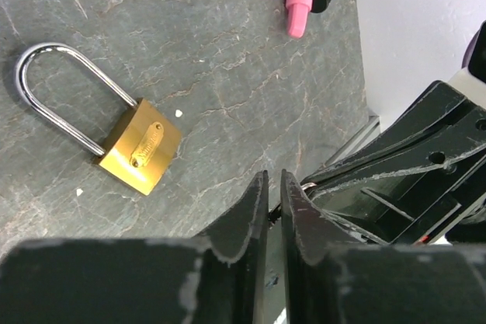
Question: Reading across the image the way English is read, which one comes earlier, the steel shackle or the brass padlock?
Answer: the steel shackle

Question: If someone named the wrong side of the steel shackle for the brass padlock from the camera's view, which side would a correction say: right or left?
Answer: right

